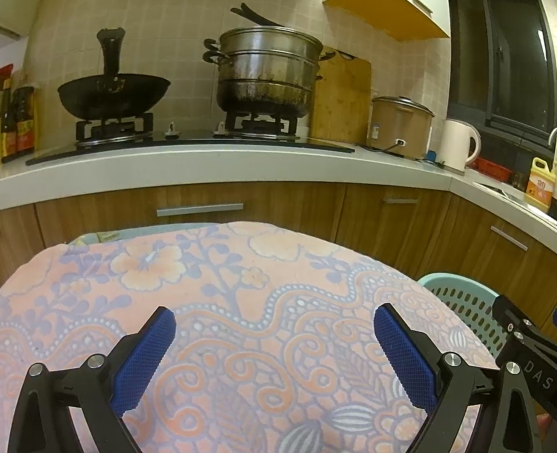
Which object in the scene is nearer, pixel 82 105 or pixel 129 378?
pixel 129 378

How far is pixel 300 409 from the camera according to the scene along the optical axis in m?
0.133

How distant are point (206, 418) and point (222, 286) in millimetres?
134

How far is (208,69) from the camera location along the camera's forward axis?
751 millimetres

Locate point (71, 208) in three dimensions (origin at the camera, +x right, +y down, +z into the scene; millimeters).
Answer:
(-321, -33, 287)

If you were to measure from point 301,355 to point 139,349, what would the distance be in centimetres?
13.8

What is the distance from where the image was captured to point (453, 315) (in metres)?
0.225

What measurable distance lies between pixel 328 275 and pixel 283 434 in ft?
0.607

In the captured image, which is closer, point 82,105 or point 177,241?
point 177,241

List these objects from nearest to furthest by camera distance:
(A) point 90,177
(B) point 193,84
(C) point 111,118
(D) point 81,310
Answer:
(D) point 81,310
(A) point 90,177
(C) point 111,118
(B) point 193,84

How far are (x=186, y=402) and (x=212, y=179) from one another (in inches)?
12.16

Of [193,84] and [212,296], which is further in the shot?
[193,84]

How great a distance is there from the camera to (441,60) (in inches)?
35.96

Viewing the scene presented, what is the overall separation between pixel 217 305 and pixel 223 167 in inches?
8.86

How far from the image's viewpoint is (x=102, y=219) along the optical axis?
1.047 feet

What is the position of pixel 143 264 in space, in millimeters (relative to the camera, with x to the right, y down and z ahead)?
(-147, 40, 240)

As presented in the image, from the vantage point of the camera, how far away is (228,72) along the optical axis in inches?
21.43

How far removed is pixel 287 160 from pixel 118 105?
1.307ft

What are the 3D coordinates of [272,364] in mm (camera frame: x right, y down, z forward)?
(-4, 102, 164)

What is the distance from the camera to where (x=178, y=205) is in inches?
14.57

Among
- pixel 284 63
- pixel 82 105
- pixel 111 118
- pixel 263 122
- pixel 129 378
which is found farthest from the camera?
pixel 263 122

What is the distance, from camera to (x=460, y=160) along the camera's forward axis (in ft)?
2.760

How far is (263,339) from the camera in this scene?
0.185m
